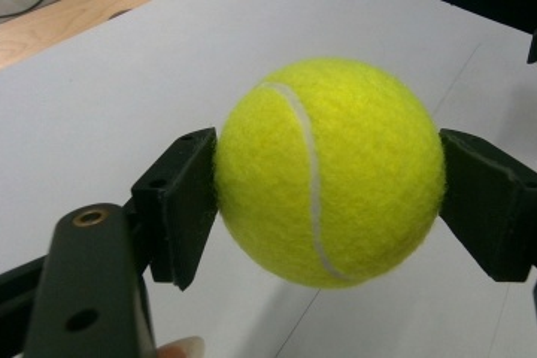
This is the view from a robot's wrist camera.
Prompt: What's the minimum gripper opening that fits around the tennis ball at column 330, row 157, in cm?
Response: 6.5 centimeters

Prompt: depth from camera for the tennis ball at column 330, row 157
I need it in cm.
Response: 7.7 centimeters

